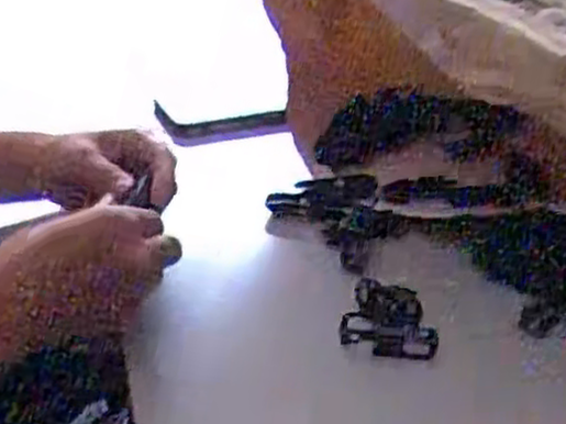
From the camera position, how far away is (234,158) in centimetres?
82.9

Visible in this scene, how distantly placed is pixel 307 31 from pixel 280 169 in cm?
14.5

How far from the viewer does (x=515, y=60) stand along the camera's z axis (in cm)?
68.9

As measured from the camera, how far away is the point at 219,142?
824mm

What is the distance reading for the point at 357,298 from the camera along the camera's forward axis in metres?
0.573

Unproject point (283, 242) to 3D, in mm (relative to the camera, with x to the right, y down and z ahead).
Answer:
(0, 23, 637)

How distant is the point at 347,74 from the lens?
78.3cm

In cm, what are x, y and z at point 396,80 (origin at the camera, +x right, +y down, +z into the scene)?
(10.3, -12.0, 76.3)

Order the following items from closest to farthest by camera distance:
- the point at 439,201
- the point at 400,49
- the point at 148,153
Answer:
1. the point at 148,153
2. the point at 439,201
3. the point at 400,49

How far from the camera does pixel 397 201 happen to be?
2.261 ft

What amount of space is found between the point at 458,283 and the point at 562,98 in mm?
190

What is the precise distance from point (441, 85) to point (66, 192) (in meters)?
0.336

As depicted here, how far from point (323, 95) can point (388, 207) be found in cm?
17.1

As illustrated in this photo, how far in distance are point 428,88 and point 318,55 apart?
107mm

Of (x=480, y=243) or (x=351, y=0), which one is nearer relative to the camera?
(x=480, y=243)

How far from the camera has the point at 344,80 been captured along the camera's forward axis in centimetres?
78.7

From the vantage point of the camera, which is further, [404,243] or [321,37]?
[321,37]

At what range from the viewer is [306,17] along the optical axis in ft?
2.451

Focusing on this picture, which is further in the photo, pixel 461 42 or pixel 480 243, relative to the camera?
pixel 461 42

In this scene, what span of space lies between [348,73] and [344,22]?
5.3cm

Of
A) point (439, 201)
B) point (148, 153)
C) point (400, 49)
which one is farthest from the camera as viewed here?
point (400, 49)

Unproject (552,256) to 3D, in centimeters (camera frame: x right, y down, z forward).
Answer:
(19.0, 3.2, 58.4)

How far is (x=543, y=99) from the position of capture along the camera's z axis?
67.5cm
